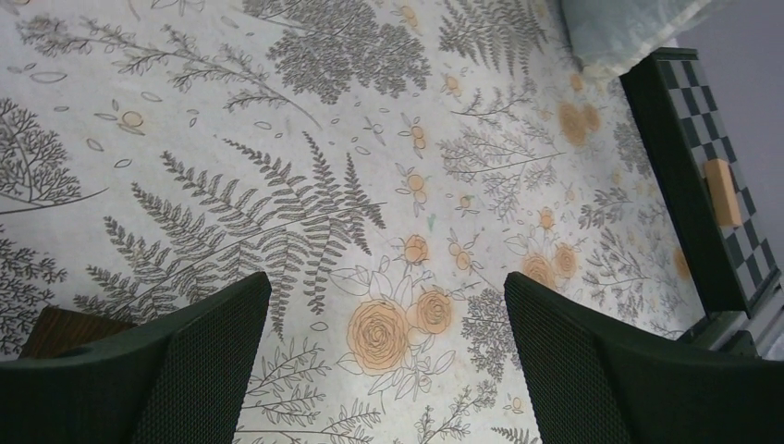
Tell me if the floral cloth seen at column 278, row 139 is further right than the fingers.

no

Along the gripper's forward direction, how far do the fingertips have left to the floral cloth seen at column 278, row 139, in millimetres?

91

